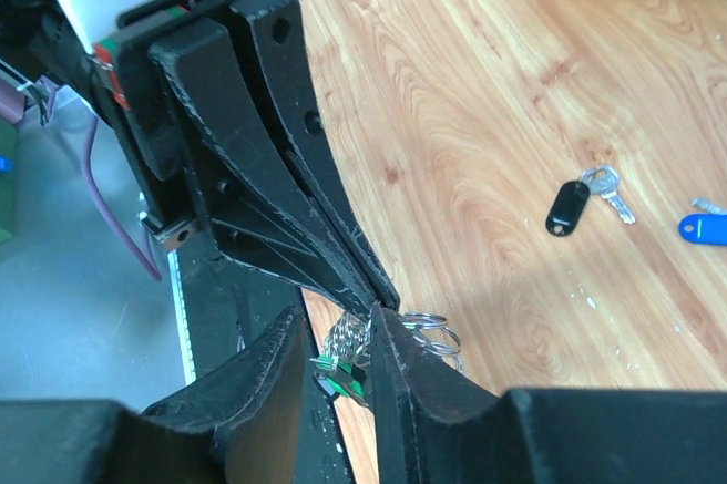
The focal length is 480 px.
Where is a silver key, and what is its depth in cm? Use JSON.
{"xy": [602, 177], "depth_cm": 37.0}
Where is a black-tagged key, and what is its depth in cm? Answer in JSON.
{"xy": [575, 193], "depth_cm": 37.1}
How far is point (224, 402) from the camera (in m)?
0.08
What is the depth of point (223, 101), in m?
0.14
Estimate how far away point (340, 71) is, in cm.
51.1
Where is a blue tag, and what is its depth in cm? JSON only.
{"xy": [713, 229], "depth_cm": 32.7}
